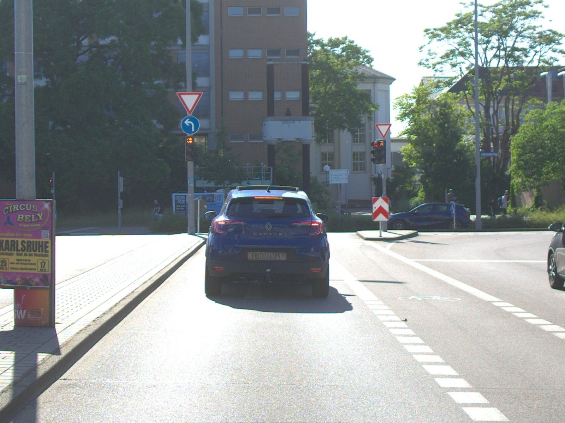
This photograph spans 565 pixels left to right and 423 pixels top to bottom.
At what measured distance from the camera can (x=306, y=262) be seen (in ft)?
54.3

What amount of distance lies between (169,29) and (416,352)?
69.0 meters

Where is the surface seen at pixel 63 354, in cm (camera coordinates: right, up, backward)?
(-187, -121, -1028)

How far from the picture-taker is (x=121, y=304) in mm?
14660

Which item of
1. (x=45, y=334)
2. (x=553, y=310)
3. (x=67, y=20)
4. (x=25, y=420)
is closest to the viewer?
(x=25, y=420)

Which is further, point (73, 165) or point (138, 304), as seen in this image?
point (73, 165)

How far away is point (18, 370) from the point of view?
9316mm

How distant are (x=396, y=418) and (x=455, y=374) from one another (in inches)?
81.8

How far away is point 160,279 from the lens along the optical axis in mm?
18730

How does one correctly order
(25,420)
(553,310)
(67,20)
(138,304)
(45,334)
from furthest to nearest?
(67,20) → (553,310) → (138,304) → (45,334) → (25,420)

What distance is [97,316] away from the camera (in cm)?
1317

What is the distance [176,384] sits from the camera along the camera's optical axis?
9698 mm

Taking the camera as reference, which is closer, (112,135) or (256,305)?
(256,305)

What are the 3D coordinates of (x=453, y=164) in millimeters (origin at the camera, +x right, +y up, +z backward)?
(8960, 2431, -63596)

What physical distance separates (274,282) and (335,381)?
6928 mm

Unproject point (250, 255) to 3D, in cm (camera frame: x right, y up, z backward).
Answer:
(-44, -60, -1667)

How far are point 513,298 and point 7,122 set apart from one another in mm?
59121

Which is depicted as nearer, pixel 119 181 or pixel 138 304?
pixel 138 304

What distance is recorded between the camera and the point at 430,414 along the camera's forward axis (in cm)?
854

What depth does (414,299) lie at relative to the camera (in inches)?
692

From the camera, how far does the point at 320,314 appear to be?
1527 centimetres

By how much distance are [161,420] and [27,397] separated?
949 mm

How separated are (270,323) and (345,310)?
77.0 inches
